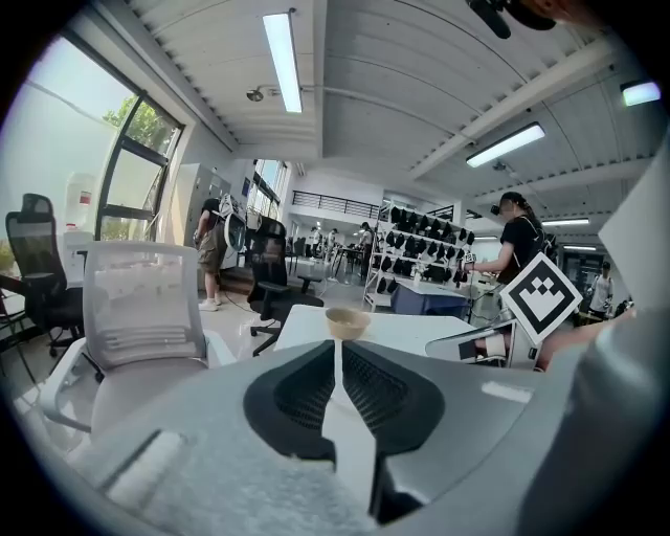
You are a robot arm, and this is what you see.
The estimated depth of the point at (x=282, y=297) from the camera is 131 cm.
From where the picture was taken, the point at (x=401, y=172) is about 302 cm away.
Comparing the point at (x=389, y=285) with the point at (x=353, y=200), the object at greater depth is the point at (x=353, y=200).
The estimated depth of the point at (x=246, y=157) from the camera is 273 cm.
Seen from the camera, the point at (x=298, y=178) lies at a depth of 493 cm.
